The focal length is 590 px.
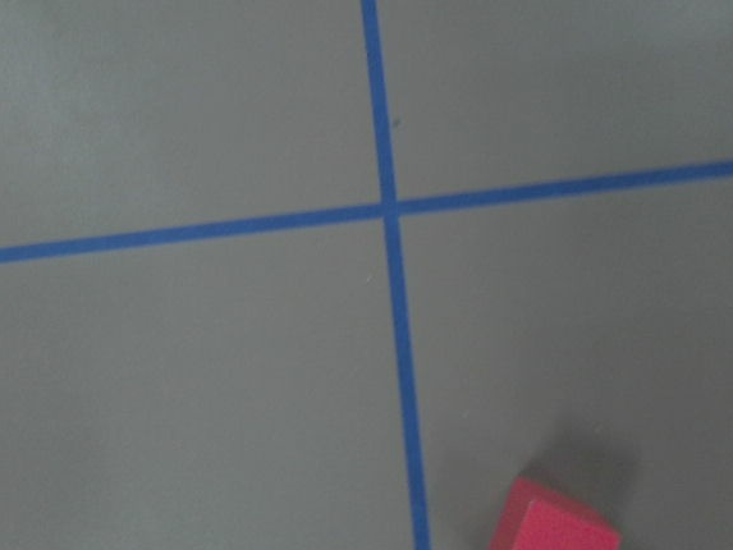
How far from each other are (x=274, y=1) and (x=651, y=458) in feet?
1.276

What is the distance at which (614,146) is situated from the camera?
38.5 cm

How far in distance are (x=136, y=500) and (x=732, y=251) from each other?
1.356 ft

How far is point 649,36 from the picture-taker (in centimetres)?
38.9

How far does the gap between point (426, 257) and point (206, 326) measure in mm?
152

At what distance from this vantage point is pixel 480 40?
0.397 m

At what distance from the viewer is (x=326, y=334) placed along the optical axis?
38.7 cm

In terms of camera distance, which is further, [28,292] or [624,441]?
[28,292]

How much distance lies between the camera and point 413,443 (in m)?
0.377

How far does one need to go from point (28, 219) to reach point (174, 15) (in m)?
0.174

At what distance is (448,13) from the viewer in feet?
1.314

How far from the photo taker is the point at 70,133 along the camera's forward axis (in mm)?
411

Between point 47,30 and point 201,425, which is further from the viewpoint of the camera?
point 47,30

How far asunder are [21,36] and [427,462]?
0.409 meters

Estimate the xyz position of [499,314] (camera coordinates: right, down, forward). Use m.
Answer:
(0.085, 0.025, 0.381)

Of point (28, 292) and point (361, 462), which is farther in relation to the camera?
point (28, 292)

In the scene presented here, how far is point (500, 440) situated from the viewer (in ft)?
1.227

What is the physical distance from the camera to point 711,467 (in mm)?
364

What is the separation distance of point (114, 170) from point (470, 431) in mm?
295

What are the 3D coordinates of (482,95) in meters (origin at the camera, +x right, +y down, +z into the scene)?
(0.078, -0.120, 0.394)

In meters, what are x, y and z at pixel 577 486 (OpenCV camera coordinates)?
(0.131, 0.131, 0.369)
